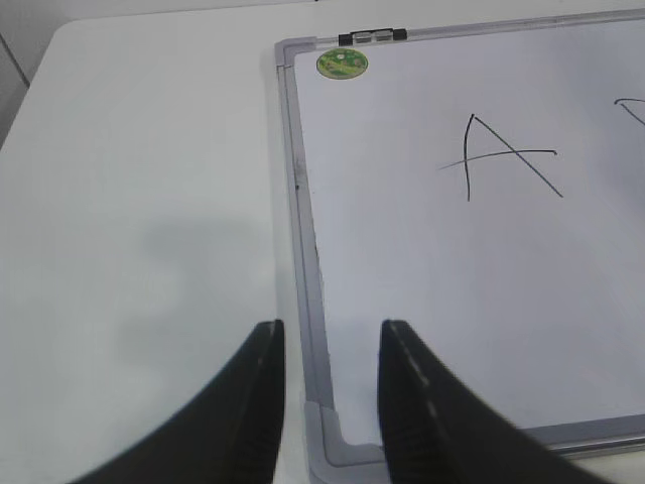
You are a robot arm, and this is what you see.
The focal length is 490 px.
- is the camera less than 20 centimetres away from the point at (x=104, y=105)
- No.
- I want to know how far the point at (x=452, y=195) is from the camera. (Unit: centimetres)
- 44.5 centimetres.
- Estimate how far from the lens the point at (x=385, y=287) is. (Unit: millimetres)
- 385 millimetres.
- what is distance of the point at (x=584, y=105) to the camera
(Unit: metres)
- 0.521 metres.
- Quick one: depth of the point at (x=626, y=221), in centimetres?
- 42.1 centimetres.
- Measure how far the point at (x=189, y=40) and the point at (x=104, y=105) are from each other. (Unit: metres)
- 0.149 metres.
